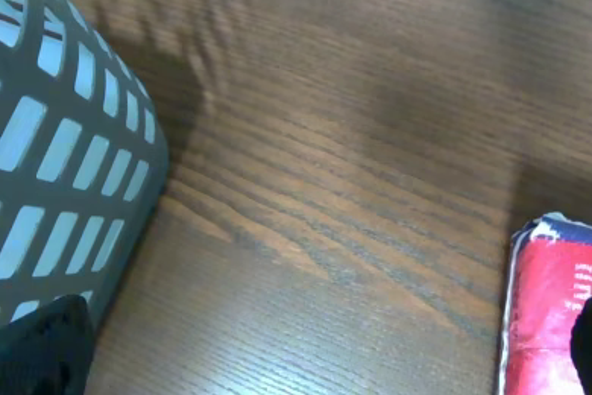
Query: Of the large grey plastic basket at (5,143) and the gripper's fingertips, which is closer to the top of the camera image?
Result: the large grey plastic basket at (5,143)
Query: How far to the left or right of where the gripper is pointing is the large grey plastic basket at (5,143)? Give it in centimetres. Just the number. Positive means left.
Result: +10.0
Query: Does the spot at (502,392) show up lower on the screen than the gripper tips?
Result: yes
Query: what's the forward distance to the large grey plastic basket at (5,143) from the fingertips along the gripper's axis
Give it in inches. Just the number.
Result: 2.6
